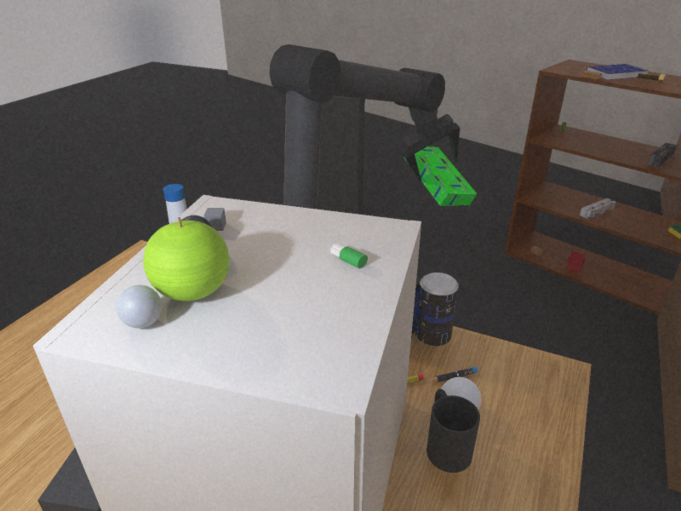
Input: Check whether the distance from the camera to the mug seen at <449, 443> is below 350 mm. Answer yes or no.
Output: No
Input: the depth at the box seen at <443, 178>? Answer in millimeters.
Output: 1267 mm
Input: Quick one: depth of the can seen at <436, 308>? Answer in millimeters.
Output: 899 mm
Input: How far away does the plug seen at <350, 255> sit from the point where this was shot? Answer in millimeters.
Output: 573 mm
Input: When you look at this picture and think about how far things are from the camera, which would you say is nearer, pixel <359, 425> or pixel <477, 405>?
Output: Pixel <359, 425>
Input: What's the distance to pixel <457, 399> from the camera position? Answer in millimeters.
Output: 740 mm
Input: Could you tell me how far apart the plug seen at <350, 255> and the mug seen at <449, 443> really are? Answer in millimeters.
Output: 311 mm
